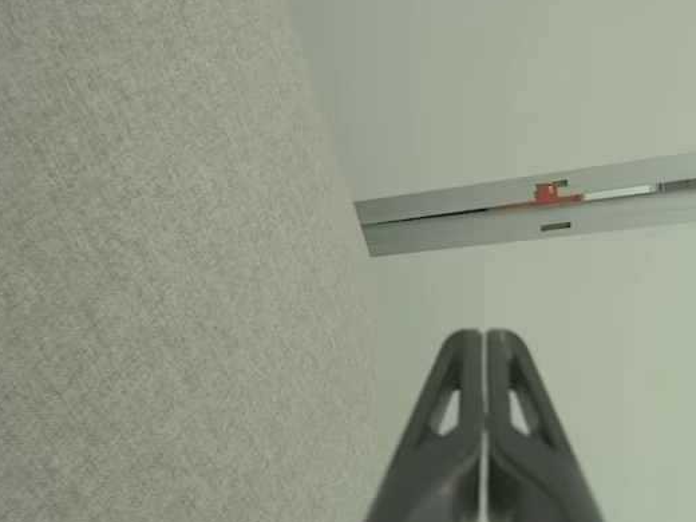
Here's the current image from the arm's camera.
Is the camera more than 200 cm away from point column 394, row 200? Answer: Nope.
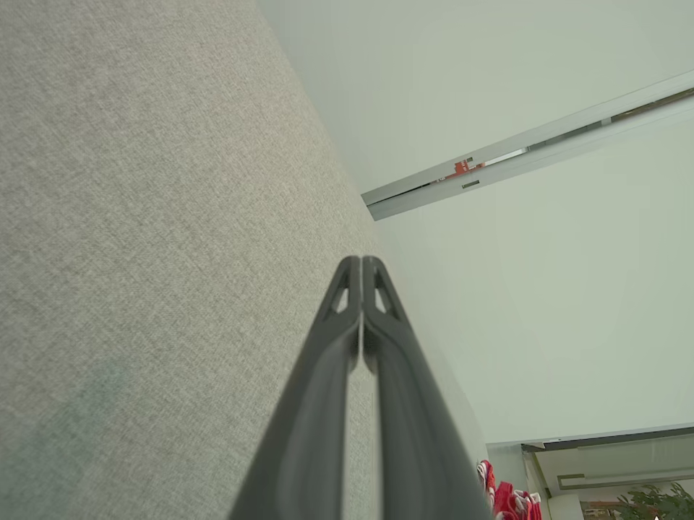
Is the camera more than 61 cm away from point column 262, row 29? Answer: Nope.
